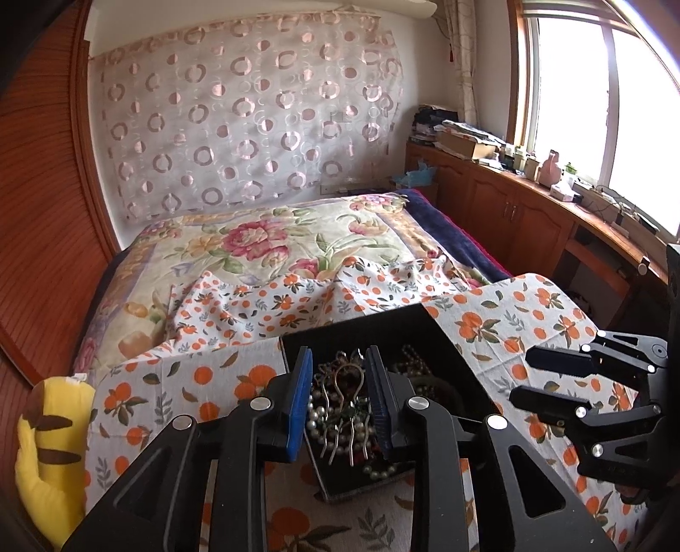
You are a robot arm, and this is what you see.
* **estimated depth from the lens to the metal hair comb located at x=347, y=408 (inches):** 7.5
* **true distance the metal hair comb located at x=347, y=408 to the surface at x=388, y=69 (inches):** 87.4
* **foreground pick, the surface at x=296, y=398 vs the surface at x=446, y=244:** surface at x=296, y=398
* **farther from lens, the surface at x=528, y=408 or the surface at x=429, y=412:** surface at x=528, y=408
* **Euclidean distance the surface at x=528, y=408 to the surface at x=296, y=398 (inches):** 5.3
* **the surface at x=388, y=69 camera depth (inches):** 57.5
